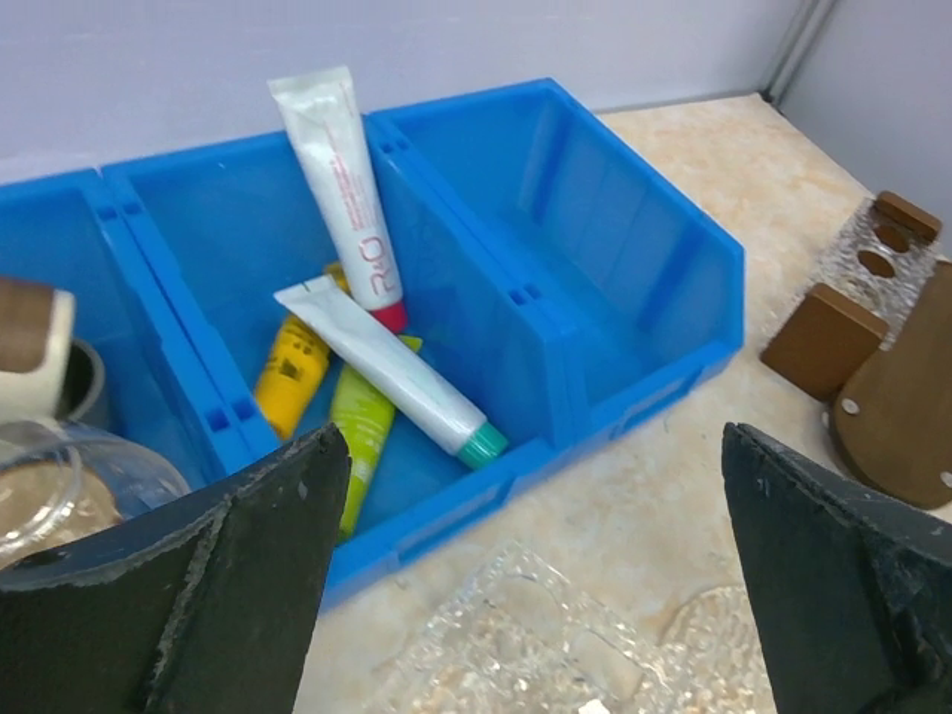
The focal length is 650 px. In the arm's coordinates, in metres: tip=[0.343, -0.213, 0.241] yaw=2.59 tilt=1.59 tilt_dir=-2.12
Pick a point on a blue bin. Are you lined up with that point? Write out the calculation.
Blue bin: pixel (39, 231)
Where the gripper would land if lowered vertically: (451, 692)
Gap right in the picture: about -0.229 m
Gap up in the picture: about 0.170 m
Picture right, in the arm's axes = (cos(yaw), sin(yaw)) = (cos(2.59), sin(2.59)) = (-0.852, 0.524)
Picture up, in the arm's axes = (-sin(yaw), cos(yaw)) = (-0.524, -0.852)
Move = gap right * picture right + gap up * picture up = -0.229 * (-0.852, 0.524) + 0.170 * (-0.524, -0.852) = (0.106, -0.265) m
Target = tip + move = (0.343, -0.213) + (0.106, -0.265) = (0.449, -0.478) m
Length of the move = sqrt(0.106^2 + (-0.265)^2) = 0.285 m
Lined up (within 0.02 m)? 0.285 >= 0.02, so no
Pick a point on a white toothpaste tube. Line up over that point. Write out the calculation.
White toothpaste tube: pixel (316, 97)
Where the gripper would land if lowered vertically: (451, 692)
Gap right in the picture: about -0.114 m
Gap up in the picture: about 0.269 m
Picture right, in the arm's axes = (cos(yaw), sin(yaw)) = (cos(2.59), sin(2.59)) = (-0.852, 0.524)
Picture up, in the arm's axes = (-sin(yaw), cos(yaw)) = (-0.524, -0.852)
Move = gap right * picture right + gap up * picture up = -0.114 * (-0.852, 0.524) + 0.269 * (-0.524, -0.852) = (-0.044, -0.289) m
Target = tip + move = (0.343, -0.213) + (-0.044, -0.289) = (0.299, -0.502) m
Length of the move = sqrt((-0.044)^2 + (-0.289)^2) = 0.292 m
Lined up before moving (within 0.02 m)? 0.292 >= 0.02, so no
